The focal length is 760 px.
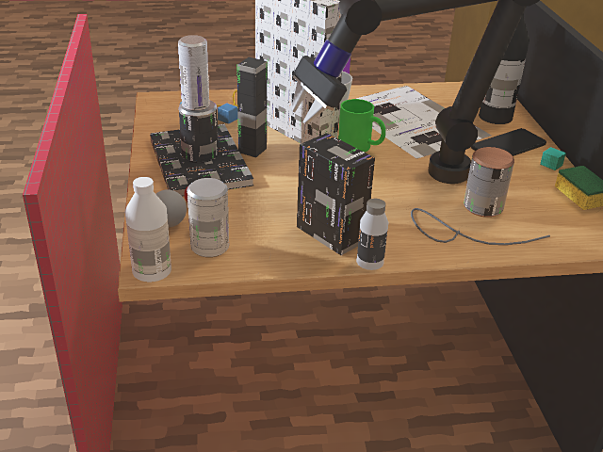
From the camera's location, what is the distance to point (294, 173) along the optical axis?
1.506m

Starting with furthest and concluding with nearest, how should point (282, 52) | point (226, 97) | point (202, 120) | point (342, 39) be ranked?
point (226, 97) > point (282, 52) > point (202, 120) > point (342, 39)

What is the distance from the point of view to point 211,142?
1478 millimetres

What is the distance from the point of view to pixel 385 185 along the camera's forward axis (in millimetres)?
1482

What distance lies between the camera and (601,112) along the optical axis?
149.6cm

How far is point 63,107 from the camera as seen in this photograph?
4.340ft

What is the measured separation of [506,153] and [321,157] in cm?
36.6

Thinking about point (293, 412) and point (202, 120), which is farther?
point (293, 412)

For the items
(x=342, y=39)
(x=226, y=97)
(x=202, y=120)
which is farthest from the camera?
(x=226, y=97)

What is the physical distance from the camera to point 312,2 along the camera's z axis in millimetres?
1422

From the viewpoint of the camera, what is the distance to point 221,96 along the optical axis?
1788 mm

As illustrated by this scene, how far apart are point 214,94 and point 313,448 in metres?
0.856

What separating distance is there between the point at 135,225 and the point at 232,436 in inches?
30.16

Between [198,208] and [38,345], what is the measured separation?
970 millimetres

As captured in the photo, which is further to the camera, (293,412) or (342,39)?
(293,412)

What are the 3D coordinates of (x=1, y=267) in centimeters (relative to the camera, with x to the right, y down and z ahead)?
(-89.0, 12.4, 221.4)

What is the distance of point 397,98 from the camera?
5.928ft

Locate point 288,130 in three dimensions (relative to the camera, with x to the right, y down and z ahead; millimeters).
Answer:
(-27, -205, 1621)

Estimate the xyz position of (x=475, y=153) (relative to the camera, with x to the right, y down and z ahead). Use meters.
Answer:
(0.312, -0.130, 1.369)

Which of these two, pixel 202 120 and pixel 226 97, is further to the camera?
pixel 226 97

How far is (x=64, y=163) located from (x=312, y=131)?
1.687 feet

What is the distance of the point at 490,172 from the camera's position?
1.344 metres

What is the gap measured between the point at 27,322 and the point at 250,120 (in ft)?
3.109
